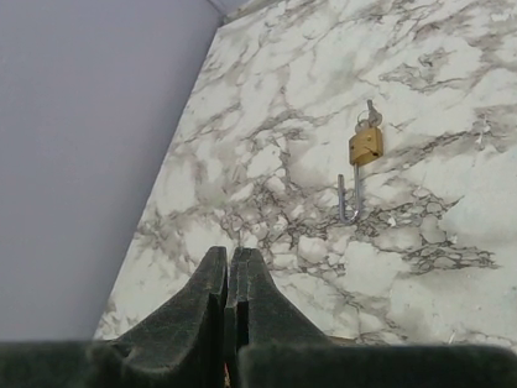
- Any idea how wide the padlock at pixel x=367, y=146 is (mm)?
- Somewhere near 31 millimeters.
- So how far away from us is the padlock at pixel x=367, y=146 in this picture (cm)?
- Roughly 41 centimeters from the viewpoint.
